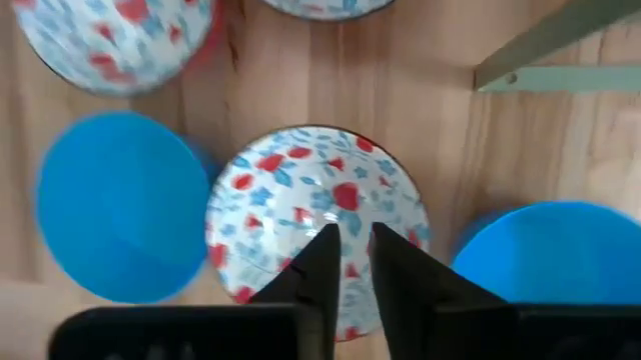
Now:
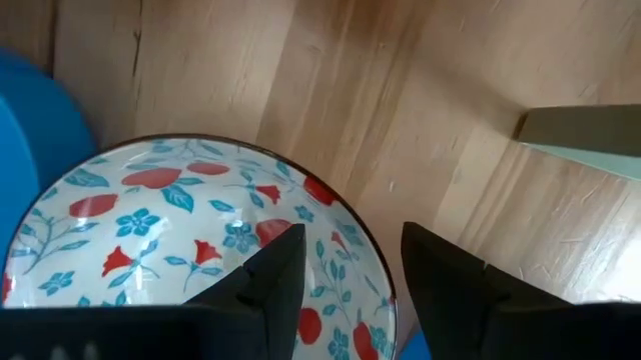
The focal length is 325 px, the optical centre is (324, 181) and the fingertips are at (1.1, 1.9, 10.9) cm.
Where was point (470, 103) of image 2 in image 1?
[436, 75]
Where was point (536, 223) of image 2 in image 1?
[515, 143]
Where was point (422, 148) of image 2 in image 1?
[414, 114]
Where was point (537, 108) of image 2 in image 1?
[481, 62]
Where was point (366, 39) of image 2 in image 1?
[356, 59]
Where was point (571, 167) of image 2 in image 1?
[526, 95]
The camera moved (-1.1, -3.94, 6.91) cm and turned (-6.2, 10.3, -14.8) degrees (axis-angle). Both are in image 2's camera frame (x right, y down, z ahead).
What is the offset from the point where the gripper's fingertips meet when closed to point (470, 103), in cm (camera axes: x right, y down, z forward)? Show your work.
Match in image 1: (436, 75)
Lens distortion: small
Corrected for the turn = (436, 75) rotated by (6.2, -10.3, 14.8) degrees = (404, 66)
Parallax in x = 404 − 470 = -66 px
Pixels from centre = 404 − 324 = 80 px
Depth = (focal length × move right − pixels from centre × move ahead) ÷ parallax = (325 × (-1.1) − 80 × 6.91) ÷ (-66) = (-357.5 − 552.8) ÷ (-66) = -910.3 ÷ (-66) = 13.8 cm
Right of the camera = (x − centre x) × depth ÷ focal length = (470 − 324) × 13.8 ÷ 325 = 6.2 cm
Down from the camera = (y − centre y) × depth ÷ focal length = (103 − 181) × 13.8 ÷ 325 = -3.3 cm
From the fingertips = (right, down, depth) − fingertips = (6.2, -3.3, 13.8) − (1.1, 1.9, 10.9) = (5.1, -5.2, 2.9) cm
Between the fingers? no
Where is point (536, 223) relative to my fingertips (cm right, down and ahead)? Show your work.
Match in image 1: (515, 143)
Lens distortion: small
Corrected for the turn = (515, 143) rotated by (6.2, -10.3, 14.8) degrees = (452, 151)
Parallax in x = 452 − 536 = -84 px
Pixels from centre = 452 − 324 = 128 px
Depth = (focal length × move right − pixels from centre × move ahead) ÷ parallax = (325 × (-1.1) − 128 × 6.91) ÷ (-84) = (-357.5 − 884.48) ÷ (-84) = -1241.98 ÷ (-84) = 14.8 cm
Right of the camera = (x − centre x) × depth ÷ focal length = (536 − 324) × 14.8 ÷ 325 = 9.7 cm
Down from the camera = (y − centre y) × depth ÷ focal length = (223 − 181) × 14.8 ÷ 325 = 1.9 cm
From the fingertips = (right, down, depth) − fingertips = (9.7, 1.9, 14.8) − (1.1, 1.9, 10.9) = (8.6, 0.0, 3.9) cm
Between the fingers? no
